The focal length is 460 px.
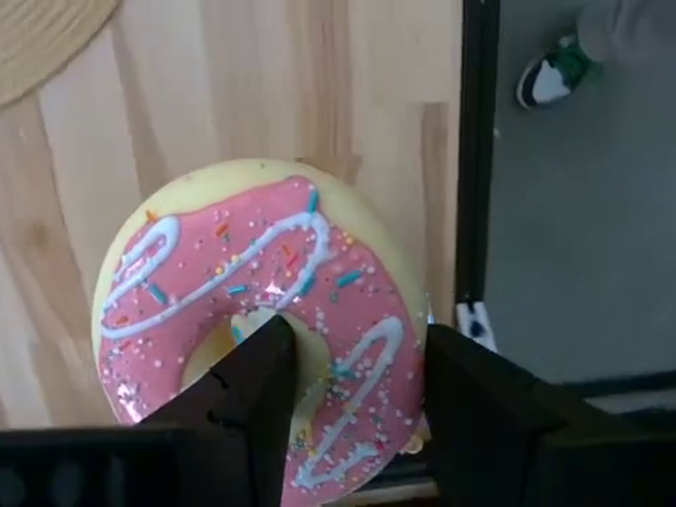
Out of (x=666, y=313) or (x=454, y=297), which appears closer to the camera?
(x=454, y=297)

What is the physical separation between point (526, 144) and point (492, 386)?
945mm

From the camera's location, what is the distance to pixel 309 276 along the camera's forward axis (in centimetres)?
8.9

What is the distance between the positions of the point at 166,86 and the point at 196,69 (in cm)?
1.8

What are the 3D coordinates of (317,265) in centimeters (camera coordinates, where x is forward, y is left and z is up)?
(8.9, 0.4, -0.2)

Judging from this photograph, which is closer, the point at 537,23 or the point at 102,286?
the point at 102,286

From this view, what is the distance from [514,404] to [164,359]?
0.070 m

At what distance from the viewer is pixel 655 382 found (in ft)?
4.270

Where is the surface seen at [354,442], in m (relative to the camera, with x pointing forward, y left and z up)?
(0.094, -0.003, -0.039)

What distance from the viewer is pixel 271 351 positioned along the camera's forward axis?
0.082 m

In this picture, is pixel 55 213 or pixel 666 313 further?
pixel 666 313

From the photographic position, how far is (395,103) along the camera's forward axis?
262mm

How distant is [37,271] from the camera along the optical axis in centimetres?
26.3

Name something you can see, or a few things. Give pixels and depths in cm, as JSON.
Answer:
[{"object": "pink donut", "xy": [189, 268], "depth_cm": 9.3}]

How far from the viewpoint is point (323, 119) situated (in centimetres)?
25.9

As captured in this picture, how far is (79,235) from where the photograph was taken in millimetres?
260

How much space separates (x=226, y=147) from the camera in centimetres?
25.6

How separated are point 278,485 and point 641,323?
4.571ft
